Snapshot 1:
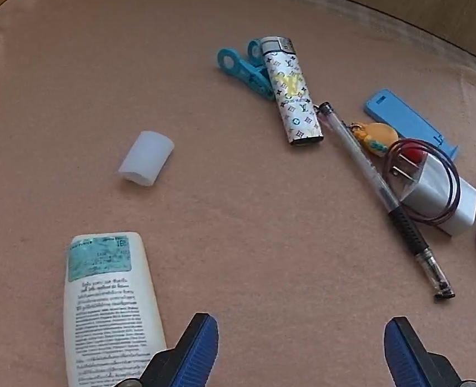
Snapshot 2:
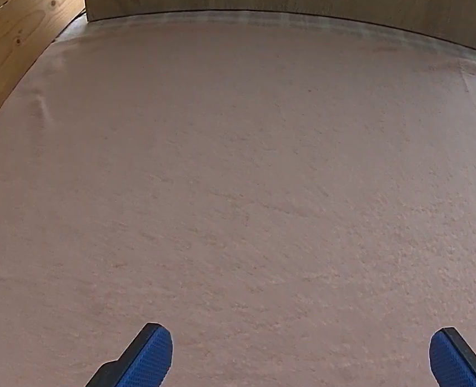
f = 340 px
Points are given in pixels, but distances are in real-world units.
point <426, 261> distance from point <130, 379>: 19.4 centimeters
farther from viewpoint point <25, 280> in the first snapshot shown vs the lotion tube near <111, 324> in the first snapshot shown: point <25, 280> in the first snapshot shown
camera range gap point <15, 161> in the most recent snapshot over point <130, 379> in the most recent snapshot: 18.8 centimeters
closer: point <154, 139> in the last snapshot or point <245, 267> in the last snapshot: point <245, 267> in the last snapshot
